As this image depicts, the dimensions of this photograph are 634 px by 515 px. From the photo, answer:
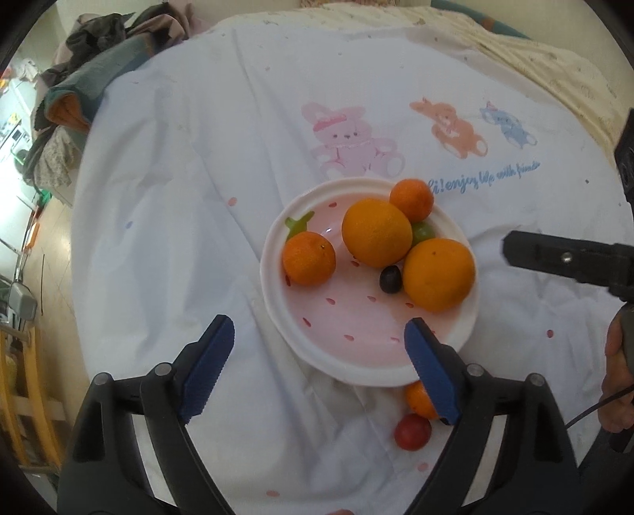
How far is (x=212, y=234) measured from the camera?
0.703 ft

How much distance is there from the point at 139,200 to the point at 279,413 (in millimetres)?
274

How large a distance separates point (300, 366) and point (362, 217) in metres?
0.127

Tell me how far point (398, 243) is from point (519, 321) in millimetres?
164

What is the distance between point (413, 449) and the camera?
13.4 cm

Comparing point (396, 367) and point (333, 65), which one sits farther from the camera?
point (333, 65)

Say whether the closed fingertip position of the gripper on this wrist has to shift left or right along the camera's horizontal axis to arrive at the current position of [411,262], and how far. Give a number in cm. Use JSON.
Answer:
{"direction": "right", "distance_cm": 7.6}

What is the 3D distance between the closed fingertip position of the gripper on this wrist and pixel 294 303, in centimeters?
6.7

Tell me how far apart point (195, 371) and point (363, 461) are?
0.525ft

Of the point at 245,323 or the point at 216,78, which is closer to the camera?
the point at 245,323

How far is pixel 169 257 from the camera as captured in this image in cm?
20.2

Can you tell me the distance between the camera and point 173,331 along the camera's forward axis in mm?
169

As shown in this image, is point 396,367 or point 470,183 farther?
point 470,183

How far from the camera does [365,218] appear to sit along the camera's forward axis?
19.0 cm

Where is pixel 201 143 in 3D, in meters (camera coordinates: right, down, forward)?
(-0.155, -0.147, 0.272)

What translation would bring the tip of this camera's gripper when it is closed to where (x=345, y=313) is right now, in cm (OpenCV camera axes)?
(2.3, 1.6, 7.2)

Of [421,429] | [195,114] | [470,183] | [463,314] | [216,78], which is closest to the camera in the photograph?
[421,429]

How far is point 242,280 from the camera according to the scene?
202 mm

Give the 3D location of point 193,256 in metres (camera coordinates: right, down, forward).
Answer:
(-0.113, 0.002, 0.200)

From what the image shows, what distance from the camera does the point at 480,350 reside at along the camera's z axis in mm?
177

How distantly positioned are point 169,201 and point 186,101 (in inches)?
8.69

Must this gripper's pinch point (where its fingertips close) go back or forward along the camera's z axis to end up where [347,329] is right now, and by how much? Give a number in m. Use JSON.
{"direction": "forward", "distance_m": 0.065}

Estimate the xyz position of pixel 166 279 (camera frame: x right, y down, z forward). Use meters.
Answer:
(-0.139, 0.023, 0.192)

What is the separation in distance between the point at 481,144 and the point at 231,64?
1.530 ft

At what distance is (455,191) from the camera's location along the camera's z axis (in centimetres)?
25.0

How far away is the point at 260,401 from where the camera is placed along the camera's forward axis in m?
0.156

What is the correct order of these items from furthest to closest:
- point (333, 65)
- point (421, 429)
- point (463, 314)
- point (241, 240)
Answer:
point (333, 65), point (241, 240), point (463, 314), point (421, 429)
